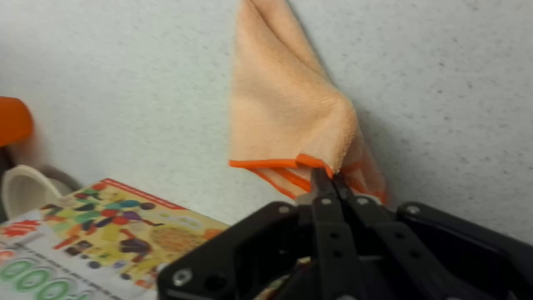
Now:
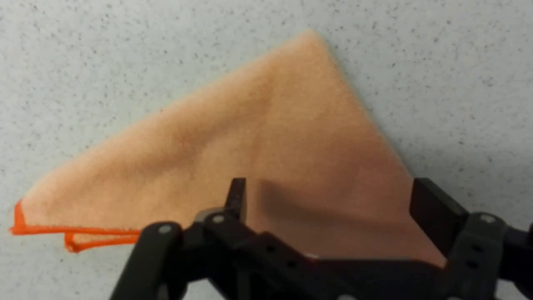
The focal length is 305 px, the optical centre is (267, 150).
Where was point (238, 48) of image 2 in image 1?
out of view
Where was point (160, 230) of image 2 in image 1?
on the gripper
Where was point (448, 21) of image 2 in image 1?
out of view
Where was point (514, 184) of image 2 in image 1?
[494, 115]
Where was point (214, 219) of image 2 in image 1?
on the gripper
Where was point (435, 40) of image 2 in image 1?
out of view
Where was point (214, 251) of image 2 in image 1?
on the gripper
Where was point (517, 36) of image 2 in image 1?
out of view
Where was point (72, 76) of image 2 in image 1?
out of view
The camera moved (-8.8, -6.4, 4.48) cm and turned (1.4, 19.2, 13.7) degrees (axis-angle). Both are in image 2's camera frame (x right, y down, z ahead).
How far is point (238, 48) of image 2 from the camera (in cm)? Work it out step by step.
Match in image 1: out of view, so can't triangulate
Estimated depth ≈ 16.8 cm
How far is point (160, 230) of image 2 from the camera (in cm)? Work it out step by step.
Match in image 1: it moves with the camera, so can't triangulate
Estimated depth ≈ 10.6 cm
